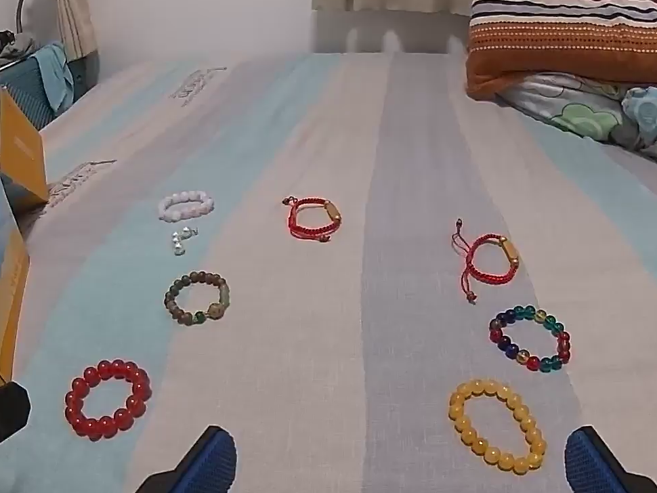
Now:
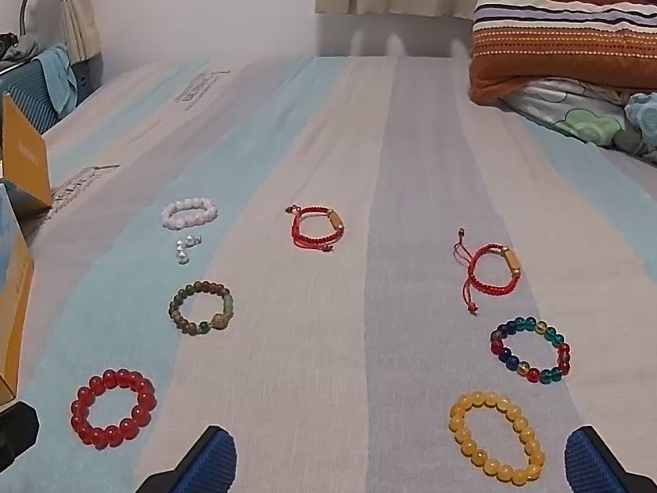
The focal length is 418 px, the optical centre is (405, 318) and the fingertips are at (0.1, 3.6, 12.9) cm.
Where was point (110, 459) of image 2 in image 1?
[104, 451]
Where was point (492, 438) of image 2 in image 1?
[492, 426]
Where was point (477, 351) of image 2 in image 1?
[475, 340]
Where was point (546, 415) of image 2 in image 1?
[546, 404]
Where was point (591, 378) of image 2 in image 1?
[590, 370]
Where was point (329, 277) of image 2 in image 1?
[325, 268]
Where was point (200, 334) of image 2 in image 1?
[195, 324]
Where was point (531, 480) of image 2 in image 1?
[532, 469]
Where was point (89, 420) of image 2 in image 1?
[83, 412]
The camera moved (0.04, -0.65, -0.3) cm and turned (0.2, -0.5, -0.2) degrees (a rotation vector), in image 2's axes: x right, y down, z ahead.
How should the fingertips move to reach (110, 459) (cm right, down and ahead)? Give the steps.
Same point in image 1: (104, 451)
Lens distortion: too large to triangulate
Estimated depth ≈ 22.2 cm
Right of the camera ≈ -20.2 cm
Down from the camera ≈ 9.7 cm
From the fingertips = (right, down, depth) - fingertips = (-20.2, 9.7, 22.2) - (0.1, 3.6, 12.9) = (-20.3, 6.1, 9.3) cm
Is that point where the fingertips would close? no
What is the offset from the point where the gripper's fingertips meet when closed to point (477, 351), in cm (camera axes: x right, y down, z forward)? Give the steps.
Same point in image 1: (475, 340)
Lens distortion: small
Without the rotation = (475, 340) rotated by (-0.2, 0.5, 0.2) degrees = (479, 342)
Shift in y = 342 - 351 = -9 px, too small to triangulate
Estimated depth ≈ 31.9 cm
Right of the camera = (x - centre x) × depth / focal length = (477 - 405) × 31.9 / 418 = 5.5 cm
Down from the camera = (y - centre y) × depth / focal length = (351 - 318) × 31.9 / 418 = 2.5 cm
From the fingertips = (right, down, depth) - fingertips = (5.5, 2.5, 31.9) - (0.1, 3.6, 12.9) = (5.4, -1.1, 19.0) cm
Is that point where the fingertips would close? no
